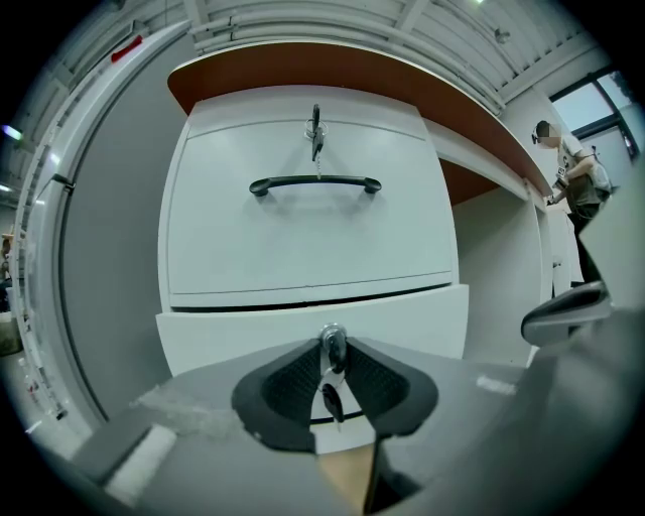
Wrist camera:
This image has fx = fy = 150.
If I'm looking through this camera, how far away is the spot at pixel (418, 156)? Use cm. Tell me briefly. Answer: Maybe 14.5cm.
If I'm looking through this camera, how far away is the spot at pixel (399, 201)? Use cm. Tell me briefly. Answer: Maybe 13.8cm.
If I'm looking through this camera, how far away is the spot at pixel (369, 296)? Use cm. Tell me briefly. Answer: Maybe 13.4cm.
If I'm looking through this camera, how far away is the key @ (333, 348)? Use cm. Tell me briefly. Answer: Maybe 10.1cm.
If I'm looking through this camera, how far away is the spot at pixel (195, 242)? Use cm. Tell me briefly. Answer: Maybe 11.0cm.
